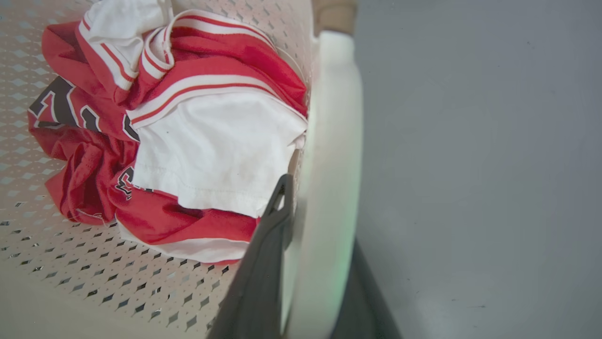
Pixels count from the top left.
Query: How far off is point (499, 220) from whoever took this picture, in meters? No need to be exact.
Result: 0.23
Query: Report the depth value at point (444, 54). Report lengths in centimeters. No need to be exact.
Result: 23
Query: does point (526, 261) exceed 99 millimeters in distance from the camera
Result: Yes.
